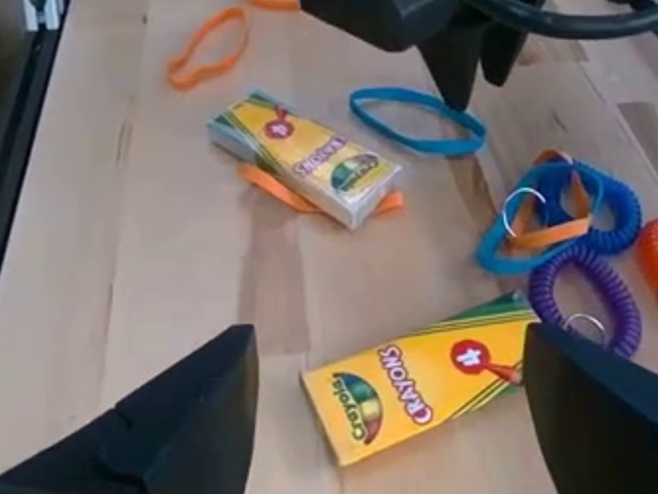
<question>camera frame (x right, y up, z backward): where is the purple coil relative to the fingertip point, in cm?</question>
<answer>(10.2, -0.3, -16.2)</answer>
